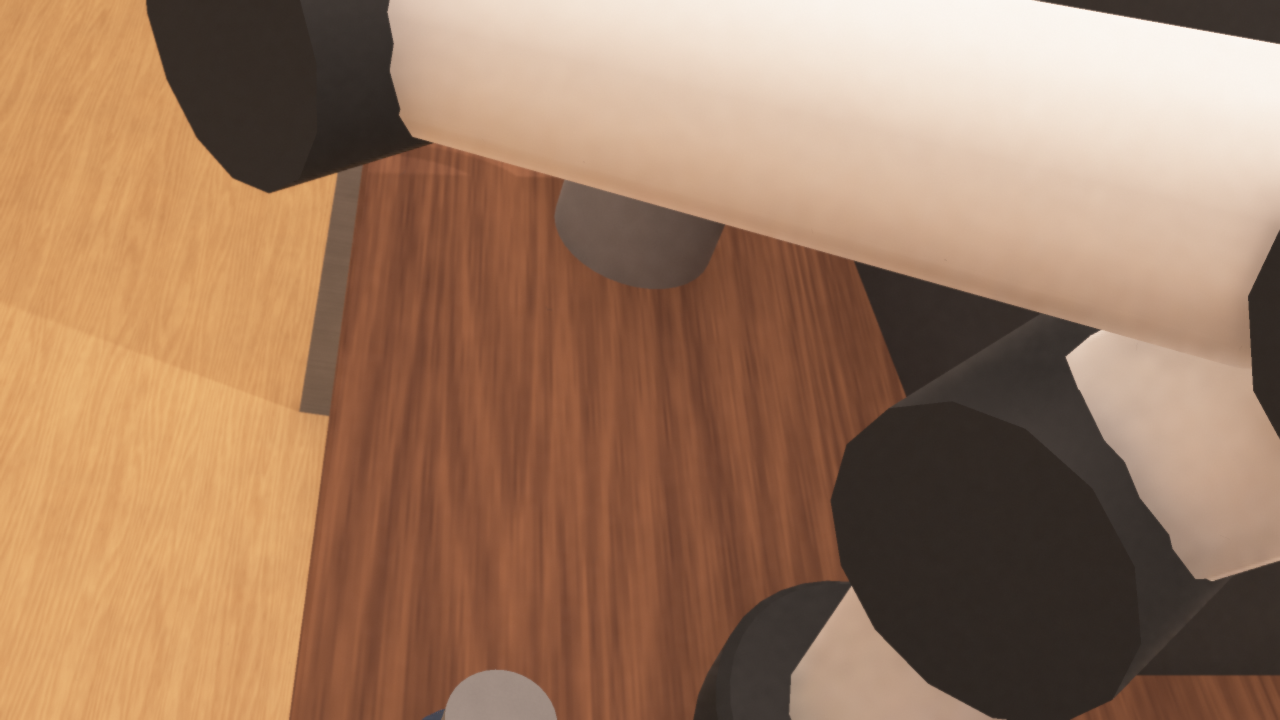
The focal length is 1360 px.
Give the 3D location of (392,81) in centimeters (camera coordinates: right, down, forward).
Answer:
(-7.2, -8.1, 39.4)

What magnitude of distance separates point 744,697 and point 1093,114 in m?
0.26

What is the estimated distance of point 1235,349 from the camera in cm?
30.3

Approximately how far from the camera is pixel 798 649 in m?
0.50

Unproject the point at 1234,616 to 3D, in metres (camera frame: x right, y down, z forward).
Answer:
(0.245, 0.106, 0.562)

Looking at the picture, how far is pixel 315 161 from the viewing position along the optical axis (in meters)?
0.40

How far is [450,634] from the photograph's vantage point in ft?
1.66

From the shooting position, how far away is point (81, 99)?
1683mm

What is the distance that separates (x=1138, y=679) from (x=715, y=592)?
19.2cm

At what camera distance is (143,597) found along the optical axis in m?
1.25

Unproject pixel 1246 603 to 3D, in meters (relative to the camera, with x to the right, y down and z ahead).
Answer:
(0.247, 0.099, 0.555)

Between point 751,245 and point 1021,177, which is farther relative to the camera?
point 751,245

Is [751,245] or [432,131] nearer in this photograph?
[432,131]

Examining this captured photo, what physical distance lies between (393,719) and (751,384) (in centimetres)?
24.7

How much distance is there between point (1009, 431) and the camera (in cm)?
34.2

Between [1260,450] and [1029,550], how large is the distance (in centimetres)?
6.4

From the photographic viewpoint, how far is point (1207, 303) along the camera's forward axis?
296 millimetres

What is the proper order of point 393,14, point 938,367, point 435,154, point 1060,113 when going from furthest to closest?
point 435,154, point 938,367, point 393,14, point 1060,113

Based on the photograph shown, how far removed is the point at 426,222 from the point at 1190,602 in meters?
0.41

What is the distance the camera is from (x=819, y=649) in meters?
0.47

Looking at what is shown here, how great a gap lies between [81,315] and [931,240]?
1305 millimetres

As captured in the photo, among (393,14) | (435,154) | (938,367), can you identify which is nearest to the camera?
(393,14)

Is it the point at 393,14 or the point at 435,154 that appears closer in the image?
the point at 393,14
